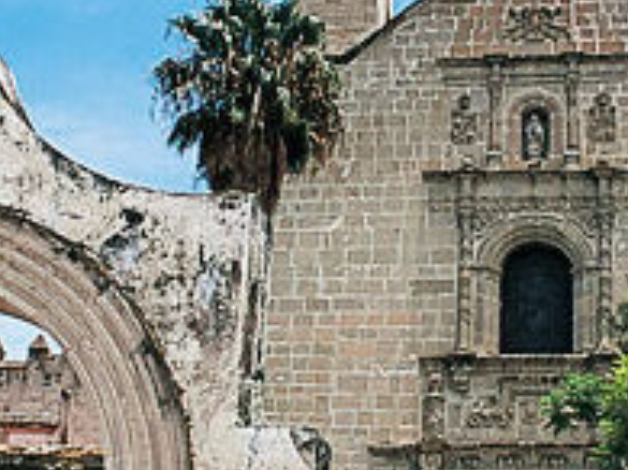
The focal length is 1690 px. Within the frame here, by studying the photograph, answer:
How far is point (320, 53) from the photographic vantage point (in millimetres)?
20544

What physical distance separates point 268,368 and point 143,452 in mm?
10626

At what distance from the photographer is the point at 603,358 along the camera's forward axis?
2064cm

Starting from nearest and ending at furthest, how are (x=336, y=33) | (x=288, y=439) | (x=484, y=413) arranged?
(x=288, y=439)
(x=484, y=413)
(x=336, y=33)

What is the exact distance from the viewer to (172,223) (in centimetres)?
1147

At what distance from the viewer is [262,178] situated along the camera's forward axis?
65.0 feet

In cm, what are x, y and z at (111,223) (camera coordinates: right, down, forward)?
(-137, -8, 1156)

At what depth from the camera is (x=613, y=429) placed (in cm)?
1696

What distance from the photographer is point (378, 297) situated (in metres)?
21.9

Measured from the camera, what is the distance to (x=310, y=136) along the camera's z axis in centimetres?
2027

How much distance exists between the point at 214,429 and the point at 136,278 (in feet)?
3.82

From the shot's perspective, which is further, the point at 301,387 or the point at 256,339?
the point at 301,387

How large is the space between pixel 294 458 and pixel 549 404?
9208 millimetres

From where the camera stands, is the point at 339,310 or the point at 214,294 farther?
the point at 339,310

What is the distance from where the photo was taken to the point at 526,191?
21.9 metres

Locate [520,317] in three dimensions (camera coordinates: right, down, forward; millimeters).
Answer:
(2669, 1061, 21853)

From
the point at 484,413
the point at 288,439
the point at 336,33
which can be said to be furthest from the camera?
the point at 336,33

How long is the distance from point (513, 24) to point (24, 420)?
12474 mm

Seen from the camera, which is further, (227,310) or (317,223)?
(317,223)

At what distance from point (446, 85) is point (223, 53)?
4.12 meters

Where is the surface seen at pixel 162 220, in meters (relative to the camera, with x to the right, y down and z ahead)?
(-1.02, -0.10, 11.49)

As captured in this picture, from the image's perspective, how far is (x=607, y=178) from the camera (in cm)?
2168

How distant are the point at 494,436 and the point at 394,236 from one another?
3.01 meters
